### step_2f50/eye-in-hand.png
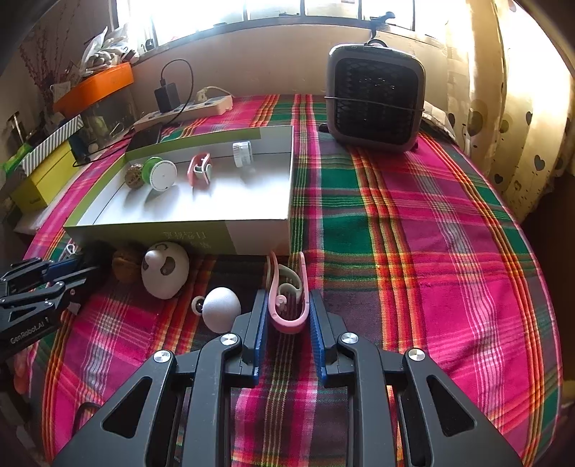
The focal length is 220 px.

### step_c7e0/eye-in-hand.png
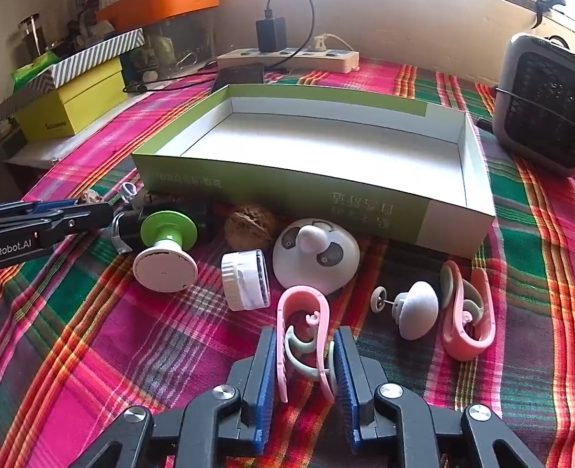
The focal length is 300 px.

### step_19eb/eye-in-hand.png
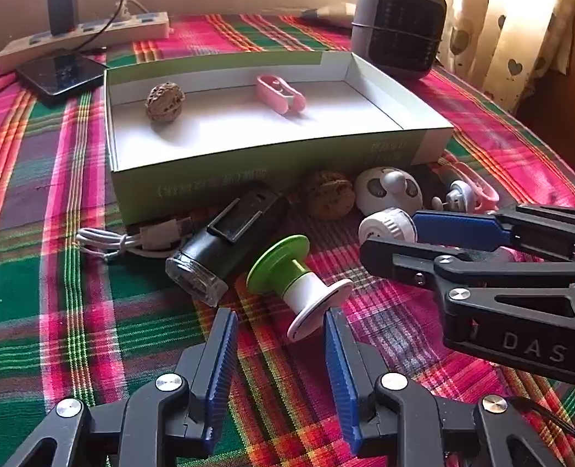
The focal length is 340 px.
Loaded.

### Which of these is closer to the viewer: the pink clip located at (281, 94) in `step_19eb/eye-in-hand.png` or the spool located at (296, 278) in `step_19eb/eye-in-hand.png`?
the spool

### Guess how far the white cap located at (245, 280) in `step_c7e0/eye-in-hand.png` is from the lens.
4.9 in

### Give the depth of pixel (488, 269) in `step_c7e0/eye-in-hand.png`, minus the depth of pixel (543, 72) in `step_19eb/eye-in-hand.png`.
-23.1 in

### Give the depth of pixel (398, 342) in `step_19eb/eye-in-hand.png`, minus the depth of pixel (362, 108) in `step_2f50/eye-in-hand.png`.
-2.4 in

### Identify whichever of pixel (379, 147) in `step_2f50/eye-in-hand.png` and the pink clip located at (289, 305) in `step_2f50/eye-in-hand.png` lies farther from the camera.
pixel (379, 147) in `step_2f50/eye-in-hand.png`

